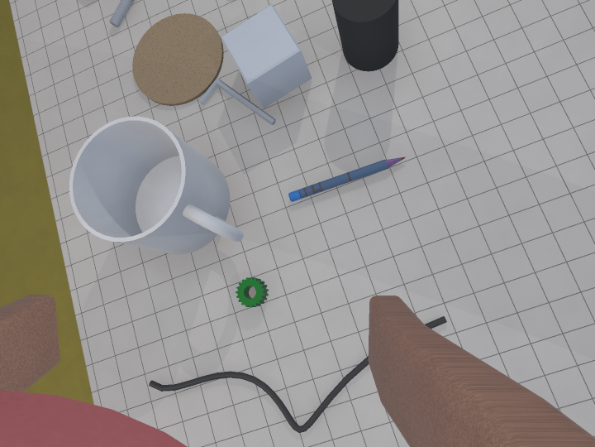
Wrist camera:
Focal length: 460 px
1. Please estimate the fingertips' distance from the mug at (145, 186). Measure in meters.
Approximately 0.31 meters
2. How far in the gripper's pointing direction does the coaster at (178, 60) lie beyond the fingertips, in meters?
Approximately 0.31 meters
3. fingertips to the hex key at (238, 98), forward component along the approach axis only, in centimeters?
Approximately 29 centimeters
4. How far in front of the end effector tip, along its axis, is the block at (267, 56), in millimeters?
Approximately 242 millimeters
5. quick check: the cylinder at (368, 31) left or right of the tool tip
Right
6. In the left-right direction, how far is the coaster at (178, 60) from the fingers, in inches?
4 inches to the left
